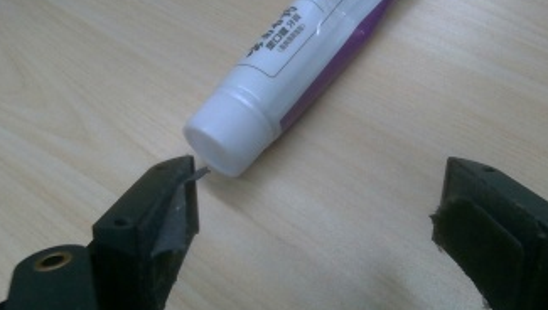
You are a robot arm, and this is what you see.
- the point at x=311, y=199 distance from lens: 13.9 centimetres
- the point at x=268, y=66 or the point at x=140, y=282 farther away: the point at x=268, y=66
- the point at x=189, y=179 depth estimate: 8.8 centimetres
- nearer of the point at x=4, y=34 and the point at x=144, y=169: the point at x=144, y=169
